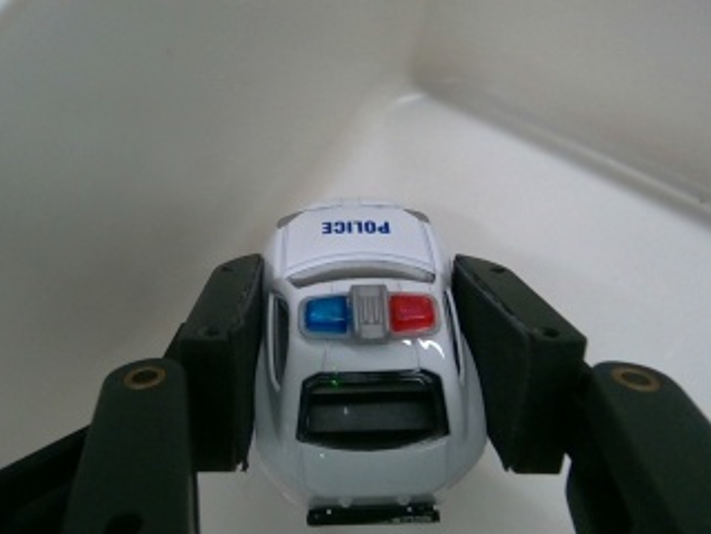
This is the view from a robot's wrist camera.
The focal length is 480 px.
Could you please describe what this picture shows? A white toy police car with blue and red roof lights sits between two dark gripper fingers, with smooth white surfaces around it.
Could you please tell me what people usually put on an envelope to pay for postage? A postage stamp
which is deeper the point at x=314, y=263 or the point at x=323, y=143 point at x=323, y=143
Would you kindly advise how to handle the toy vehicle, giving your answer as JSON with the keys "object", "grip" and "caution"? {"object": "toy police car", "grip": "hold it by both sides of the body with gentle, even pressure", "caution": "avoid pressing on the roof lights"}
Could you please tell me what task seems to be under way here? The gripper seems to be grasping or releasing a toy police car.
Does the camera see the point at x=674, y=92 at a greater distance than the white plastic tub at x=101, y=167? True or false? True
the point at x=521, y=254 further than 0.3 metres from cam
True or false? False
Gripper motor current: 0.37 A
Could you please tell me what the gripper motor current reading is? The gripper motor current is 0.37 A.
